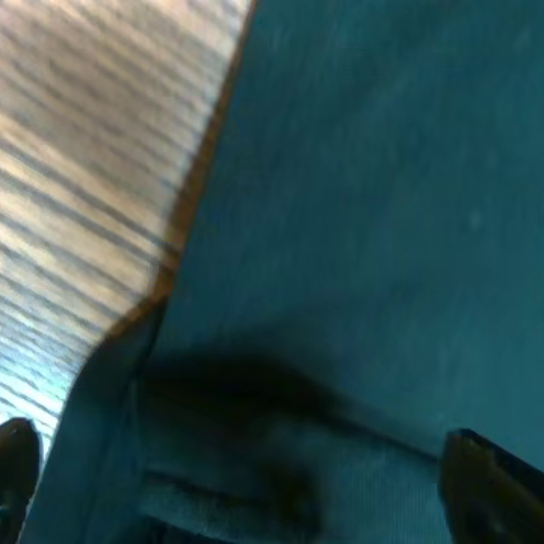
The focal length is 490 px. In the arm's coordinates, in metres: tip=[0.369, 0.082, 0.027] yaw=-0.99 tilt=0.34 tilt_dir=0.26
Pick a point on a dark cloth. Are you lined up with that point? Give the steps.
Dark cloth: pixel (457, 256)
Spot straight below the gripper: (227, 380)
Error right in the picture ≈ 0.062 m
Error up in the picture ≈ 0.033 m
Picture right, in the arm's axes = (cos(yaw), sin(yaw)) = (cos(-0.99), sin(-0.99)) = (0.549, -0.836)
Picture up, in the arm's axes = (-sin(yaw), cos(yaw)) = (0.836, 0.549)
Move = error right × picture right + error up × picture up = 0.062 × (0.549, -0.836) + 0.033 × (0.836, 0.549) = (0.062, -0.034) m
New position = tip + move = (0.369, 0.082) + (0.062, -0.034) = (0.431, 0.048) m
Distance to move = √(0.062² + (-0.034)²) = 0.071 m
Lined up (within 0.02 m)? 0.071 ≥ 0.02, so no
